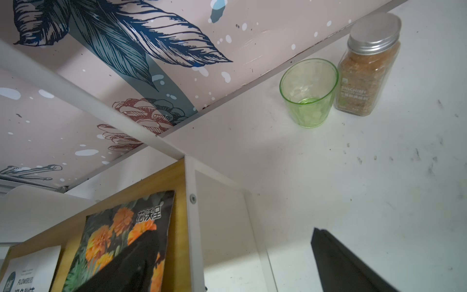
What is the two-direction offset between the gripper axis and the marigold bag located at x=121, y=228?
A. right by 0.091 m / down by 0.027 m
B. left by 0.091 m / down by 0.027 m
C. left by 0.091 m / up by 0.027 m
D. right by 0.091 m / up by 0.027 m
B
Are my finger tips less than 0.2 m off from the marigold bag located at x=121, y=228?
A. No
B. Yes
B
